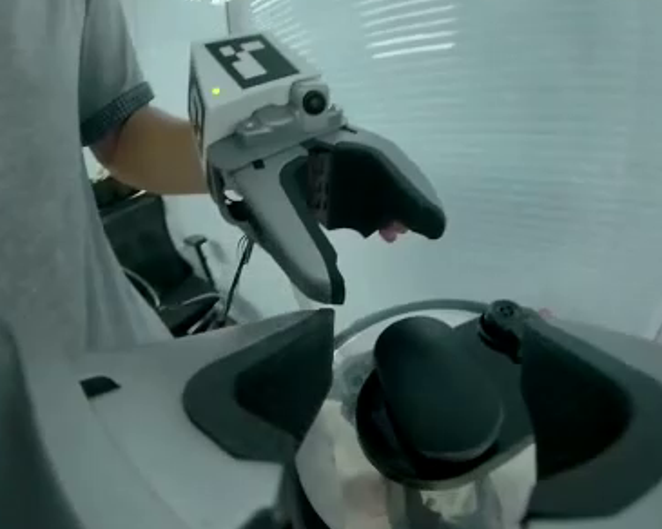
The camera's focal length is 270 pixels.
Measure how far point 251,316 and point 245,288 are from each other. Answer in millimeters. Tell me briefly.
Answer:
Estimated: 226 millimeters.
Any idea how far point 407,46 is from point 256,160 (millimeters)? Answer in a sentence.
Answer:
I'd say 382 millimeters.
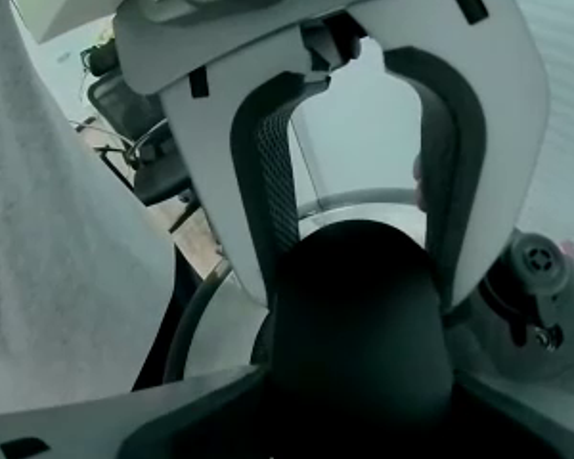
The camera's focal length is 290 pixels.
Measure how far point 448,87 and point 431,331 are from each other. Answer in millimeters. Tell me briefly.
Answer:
Estimated: 82 millimeters.
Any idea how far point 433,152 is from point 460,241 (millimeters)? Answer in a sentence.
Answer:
I'd say 34 millimeters.
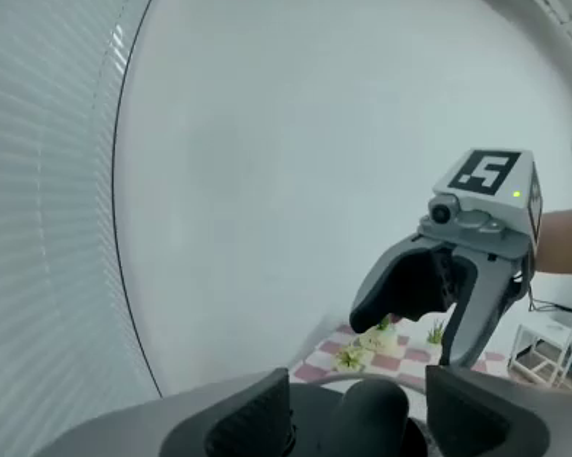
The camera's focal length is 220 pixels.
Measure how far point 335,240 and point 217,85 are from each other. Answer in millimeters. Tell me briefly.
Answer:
Estimated: 641 millimeters.
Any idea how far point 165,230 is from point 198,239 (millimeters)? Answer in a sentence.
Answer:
I'd say 110 millimeters.
